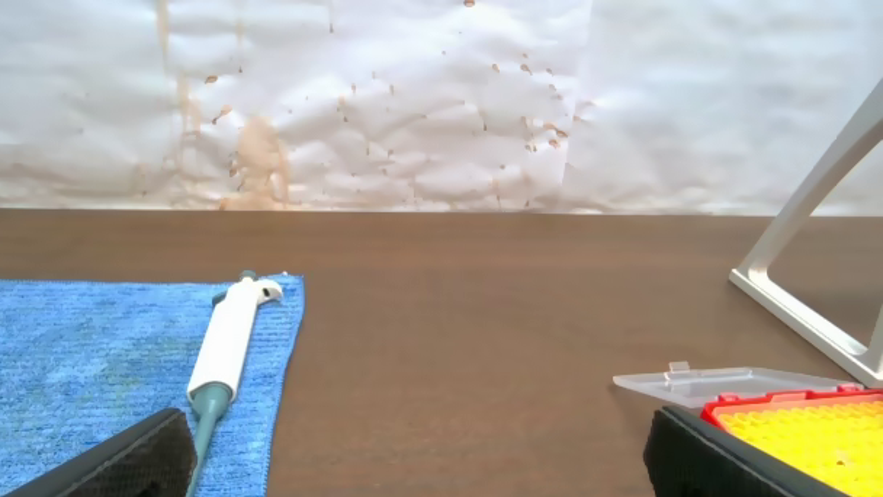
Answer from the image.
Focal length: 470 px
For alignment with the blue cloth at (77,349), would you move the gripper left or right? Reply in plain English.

To line up with the blue cloth at (77,349), the gripper must shift left.

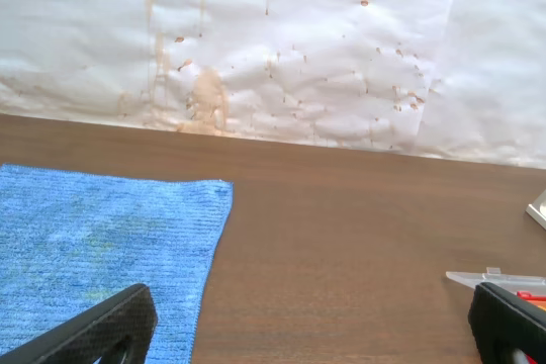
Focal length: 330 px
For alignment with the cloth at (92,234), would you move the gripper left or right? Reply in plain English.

To line up with the cloth at (92,234), the gripper must shift left.

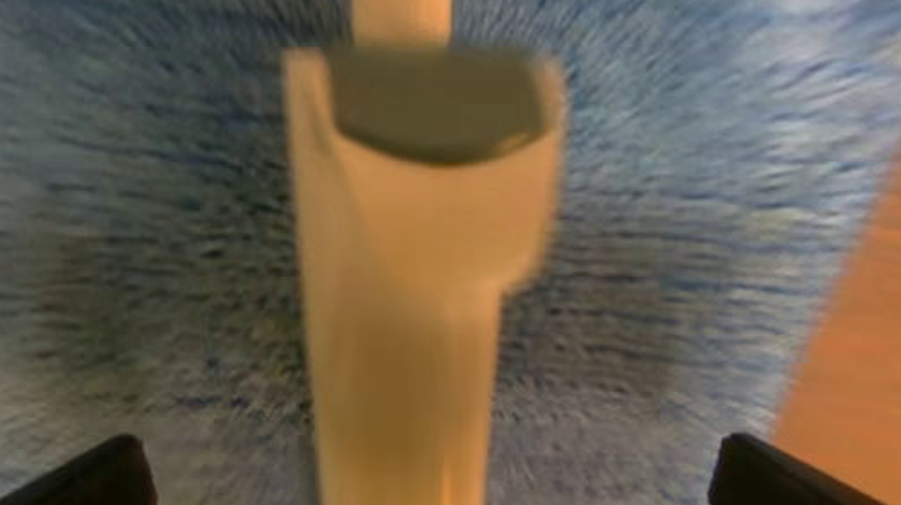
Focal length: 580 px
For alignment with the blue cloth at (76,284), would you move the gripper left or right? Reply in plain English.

To line up with the blue cloth at (76,284), the gripper must shift left.

